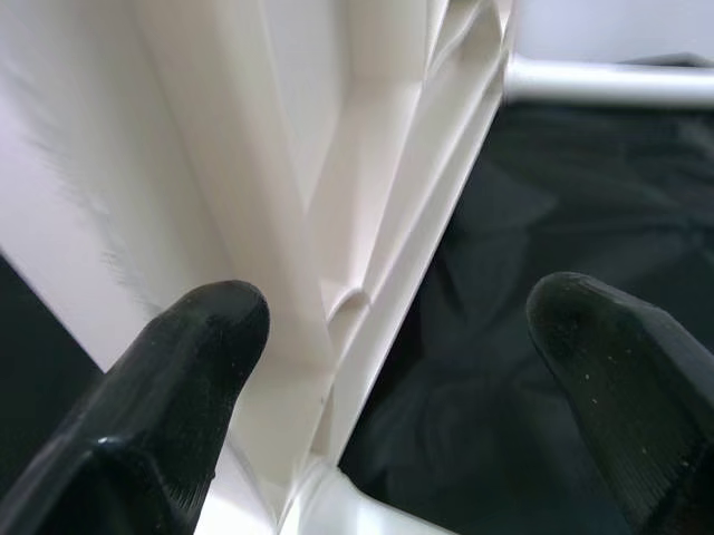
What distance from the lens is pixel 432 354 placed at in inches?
9.45

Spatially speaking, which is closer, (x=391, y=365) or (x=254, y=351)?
(x=254, y=351)

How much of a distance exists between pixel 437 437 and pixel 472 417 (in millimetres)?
19

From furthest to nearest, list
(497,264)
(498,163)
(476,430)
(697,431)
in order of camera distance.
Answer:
(498,163)
(497,264)
(476,430)
(697,431)

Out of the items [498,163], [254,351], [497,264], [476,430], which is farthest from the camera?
[498,163]

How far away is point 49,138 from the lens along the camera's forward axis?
0.231ft

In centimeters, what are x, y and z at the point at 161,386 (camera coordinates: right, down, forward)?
(-2.6, 1.6, 6.1)

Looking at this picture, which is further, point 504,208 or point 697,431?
point 504,208

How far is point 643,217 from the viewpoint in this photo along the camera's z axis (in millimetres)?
311

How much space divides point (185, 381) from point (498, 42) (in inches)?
15.34

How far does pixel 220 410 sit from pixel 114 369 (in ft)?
0.068

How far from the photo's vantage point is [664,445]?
0.206 feet

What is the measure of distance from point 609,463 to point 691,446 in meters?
0.020

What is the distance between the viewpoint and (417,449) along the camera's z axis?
198 millimetres

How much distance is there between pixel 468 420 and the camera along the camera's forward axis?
207mm

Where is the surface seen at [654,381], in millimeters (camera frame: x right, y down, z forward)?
(42, 16, 65)

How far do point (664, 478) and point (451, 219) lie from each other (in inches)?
11.17

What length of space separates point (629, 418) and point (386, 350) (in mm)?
160

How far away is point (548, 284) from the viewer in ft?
0.314

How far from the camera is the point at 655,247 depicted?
11.18 inches

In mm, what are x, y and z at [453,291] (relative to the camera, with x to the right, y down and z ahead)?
(57, 15, 277)

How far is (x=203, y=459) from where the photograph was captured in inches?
2.80
